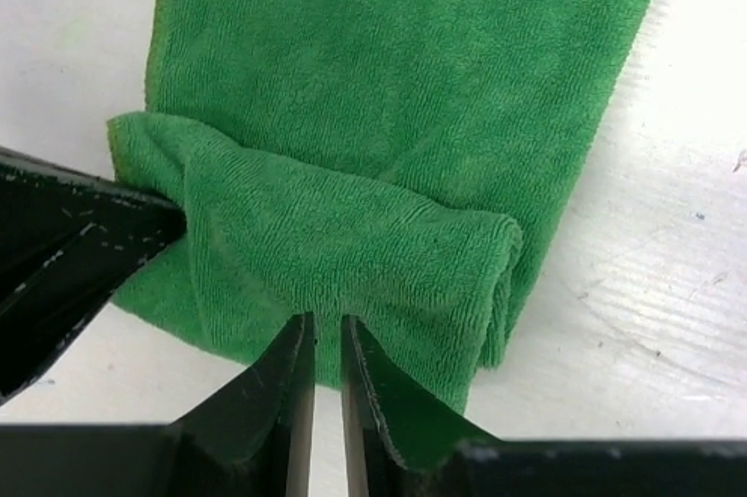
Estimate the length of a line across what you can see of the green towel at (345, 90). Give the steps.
Physical size ≈ 14.5 cm
Edge pixels: (154, 38), (582, 156)
Size in pixels = √((582 − 154)² + (156 − 38)²) = 444 px
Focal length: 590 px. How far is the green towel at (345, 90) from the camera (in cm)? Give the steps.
Distance = focal length × physical size ÷ size in pixels = 590 × 14.5 ÷ 444 = 19.3 cm
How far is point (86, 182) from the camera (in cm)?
16.6
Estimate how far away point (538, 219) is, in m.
0.179
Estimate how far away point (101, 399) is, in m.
0.274
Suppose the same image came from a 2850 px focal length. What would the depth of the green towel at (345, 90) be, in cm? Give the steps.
Distance = focal length × physical size ÷ size in pixels = 2850 × 14.5 ÷ 444 = 93.1 cm
